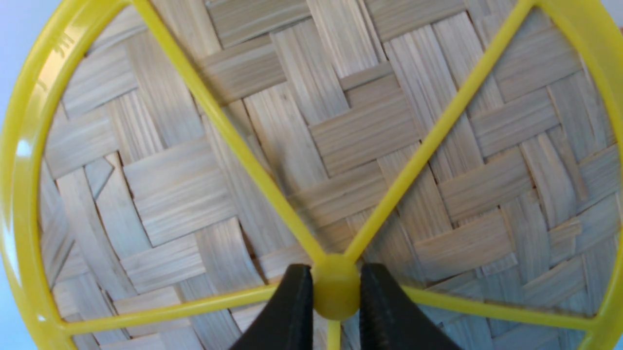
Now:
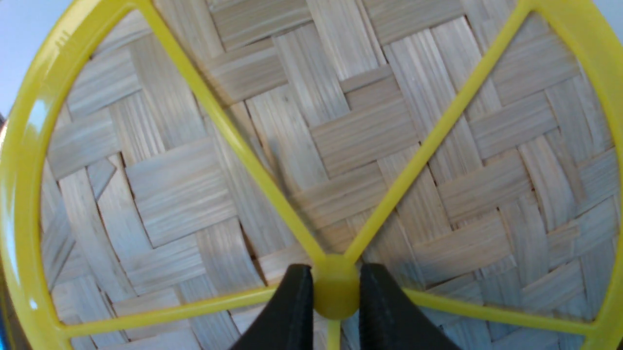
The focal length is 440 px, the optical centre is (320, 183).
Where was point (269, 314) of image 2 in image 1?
on the gripper
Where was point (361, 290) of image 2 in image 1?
on the gripper
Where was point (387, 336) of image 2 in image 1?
on the gripper
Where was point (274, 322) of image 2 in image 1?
on the gripper
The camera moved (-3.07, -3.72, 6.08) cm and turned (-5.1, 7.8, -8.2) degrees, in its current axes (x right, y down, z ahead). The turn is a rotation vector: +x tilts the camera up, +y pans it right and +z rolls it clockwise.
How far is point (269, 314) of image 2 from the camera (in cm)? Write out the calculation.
Match in image 1: it moves with the camera, so can't triangulate
Depth by eye ≈ 8.9 cm
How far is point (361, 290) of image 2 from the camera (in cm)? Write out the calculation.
Match in image 1: it moves with the camera, so can't triangulate
Depth by eye ≈ 10.8 cm
